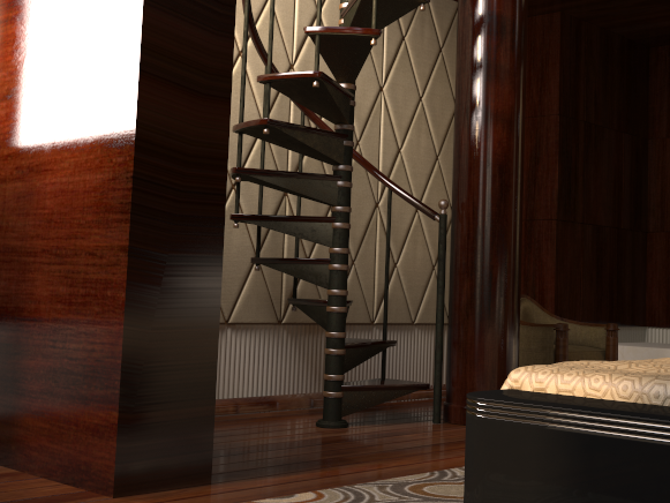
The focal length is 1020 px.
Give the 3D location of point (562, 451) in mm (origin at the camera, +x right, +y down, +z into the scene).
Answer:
(432, 380, 1943)

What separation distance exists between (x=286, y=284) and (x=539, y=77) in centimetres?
221

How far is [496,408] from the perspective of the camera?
206cm

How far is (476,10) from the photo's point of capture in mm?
4324

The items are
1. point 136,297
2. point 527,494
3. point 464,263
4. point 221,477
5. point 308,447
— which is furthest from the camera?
point 464,263

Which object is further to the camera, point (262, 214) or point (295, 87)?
point (262, 214)

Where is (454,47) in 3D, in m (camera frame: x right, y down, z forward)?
(0.66, -1.11, 5.52)

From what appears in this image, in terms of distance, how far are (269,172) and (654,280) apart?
3388 mm

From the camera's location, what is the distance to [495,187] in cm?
427

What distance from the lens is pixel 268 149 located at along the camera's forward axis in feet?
15.1

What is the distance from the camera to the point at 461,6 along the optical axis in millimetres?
4397

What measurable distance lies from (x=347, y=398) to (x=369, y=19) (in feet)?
4.93

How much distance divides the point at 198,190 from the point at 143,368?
496 millimetres

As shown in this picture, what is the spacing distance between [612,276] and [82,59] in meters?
4.14

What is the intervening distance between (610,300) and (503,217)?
2.18 metres

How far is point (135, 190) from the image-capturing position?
268 centimetres

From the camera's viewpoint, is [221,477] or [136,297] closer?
[136,297]

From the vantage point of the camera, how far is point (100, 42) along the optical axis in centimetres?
283

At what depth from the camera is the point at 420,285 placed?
5307mm

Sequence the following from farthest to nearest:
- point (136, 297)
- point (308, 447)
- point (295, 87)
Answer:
1. point (295, 87)
2. point (308, 447)
3. point (136, 297)

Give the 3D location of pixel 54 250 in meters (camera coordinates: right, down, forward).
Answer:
(-0.78, 0.00, 2.93)

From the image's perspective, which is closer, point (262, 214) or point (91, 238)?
point (91, 238)

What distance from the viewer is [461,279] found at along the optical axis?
4.31 meters
